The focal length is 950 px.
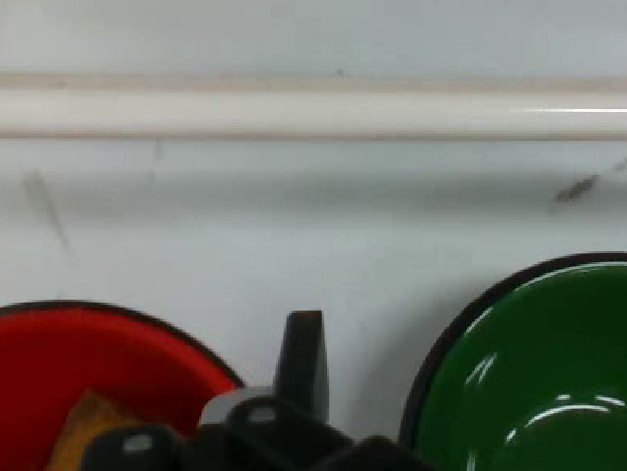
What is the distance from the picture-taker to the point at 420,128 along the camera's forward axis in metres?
0.271

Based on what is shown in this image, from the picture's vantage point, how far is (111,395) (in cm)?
34.0

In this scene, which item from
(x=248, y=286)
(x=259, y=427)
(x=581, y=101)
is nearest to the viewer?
(x=259, y=427)

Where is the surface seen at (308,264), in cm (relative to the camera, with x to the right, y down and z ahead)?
(-0.2, 1.2, 39.0)

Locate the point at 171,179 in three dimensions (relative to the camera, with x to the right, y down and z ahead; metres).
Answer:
(-0.058, -0.023, 0.398)

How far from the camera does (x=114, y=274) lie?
38.9 cm

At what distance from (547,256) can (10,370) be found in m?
0.209

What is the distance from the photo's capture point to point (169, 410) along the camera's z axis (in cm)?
33.4

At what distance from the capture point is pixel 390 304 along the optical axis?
386 millimetres

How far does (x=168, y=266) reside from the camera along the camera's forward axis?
1.279ft

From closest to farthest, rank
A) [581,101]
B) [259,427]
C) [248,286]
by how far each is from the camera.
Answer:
[259,427], [581,101], [248,286]

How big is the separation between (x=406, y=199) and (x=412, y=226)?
0.46 inches

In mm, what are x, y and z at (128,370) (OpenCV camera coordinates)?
(-62, 46, 330)

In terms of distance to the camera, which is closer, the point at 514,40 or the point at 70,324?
the point at 70,324

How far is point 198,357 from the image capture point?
1.027ft

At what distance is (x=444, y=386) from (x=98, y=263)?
0.511ft

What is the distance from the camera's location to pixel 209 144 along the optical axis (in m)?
0.400

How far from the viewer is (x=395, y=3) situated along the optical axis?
1.388ft

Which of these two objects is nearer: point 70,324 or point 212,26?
point 70,324

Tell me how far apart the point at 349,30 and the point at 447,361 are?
0.174m

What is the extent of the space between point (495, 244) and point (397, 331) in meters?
0.055

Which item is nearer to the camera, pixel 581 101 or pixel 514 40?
pixel 581 101
